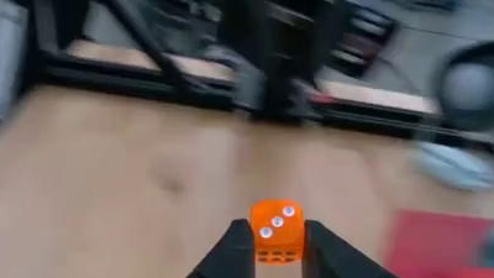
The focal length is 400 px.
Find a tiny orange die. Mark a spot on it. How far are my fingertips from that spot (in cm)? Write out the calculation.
Where the fingertips would meet: at (281, 238), depth ≈ 10.9 cm
Tiny orange die: at (278, 234), depth ≈ 10.4 cm
Ahead = object depth - fingertip depth = 10.4 - 10.9 = -0.5 cm
Right of the fingertips ≈ -0.1 cm
Down from the fingertips ≈ -0.2 cm
Straight-line distance = √(ahead² + right² + down²) = √((-0.5)² + (-0.1)² + (-0.2)²) = 0.5 cm
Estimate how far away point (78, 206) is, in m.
0.397
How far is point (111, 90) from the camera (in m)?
0.592
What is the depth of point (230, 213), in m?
0.427
